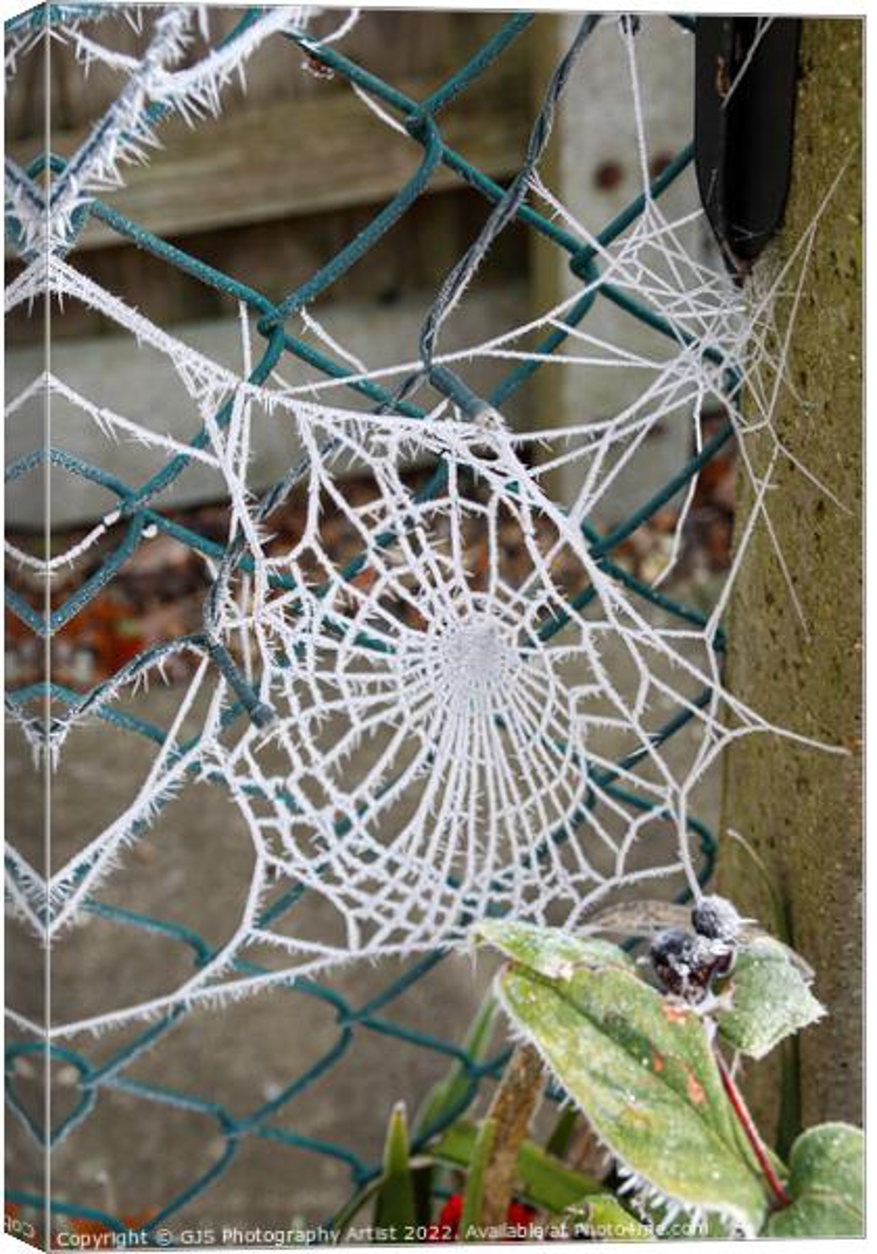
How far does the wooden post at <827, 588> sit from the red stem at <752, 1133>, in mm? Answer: Estimated: 109mm.
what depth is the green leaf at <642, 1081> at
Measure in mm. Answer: 540mm from the camera.
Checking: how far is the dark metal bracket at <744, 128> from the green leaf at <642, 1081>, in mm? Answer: Around 184mm.
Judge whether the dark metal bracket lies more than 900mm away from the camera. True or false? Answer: False.
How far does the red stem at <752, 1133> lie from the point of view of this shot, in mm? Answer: It's roughly 547mm from the lens.
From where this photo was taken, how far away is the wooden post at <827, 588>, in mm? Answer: Somewhere near 569mm.
